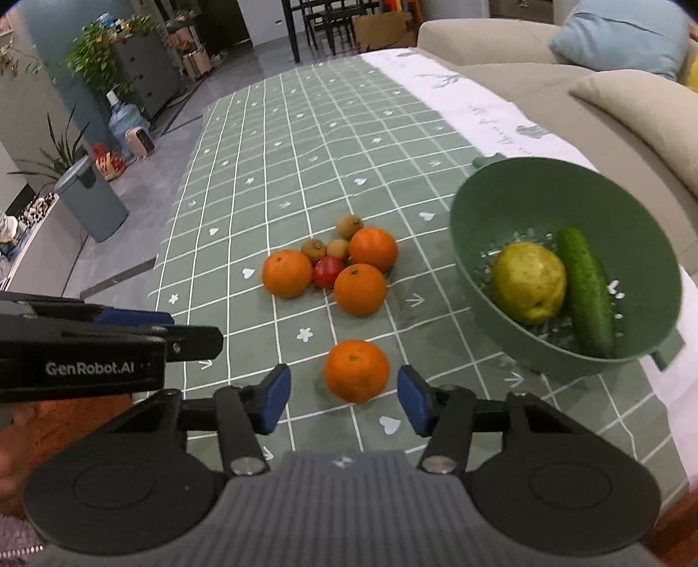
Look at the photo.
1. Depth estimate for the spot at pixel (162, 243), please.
0.411 m
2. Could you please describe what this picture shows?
A gripper is positioned around an orange on a green checked tablecloth, with more fruit and a green basket holding a yellowish fruit and a cucumber nearby, and a sofa and living area behind.
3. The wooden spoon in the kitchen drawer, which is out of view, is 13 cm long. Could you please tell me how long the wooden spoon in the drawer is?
13 cm
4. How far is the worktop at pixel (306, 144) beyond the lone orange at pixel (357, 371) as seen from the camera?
0.268 m
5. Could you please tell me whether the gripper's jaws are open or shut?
The gripper's jaws are open.
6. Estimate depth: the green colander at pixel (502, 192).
0.254 m
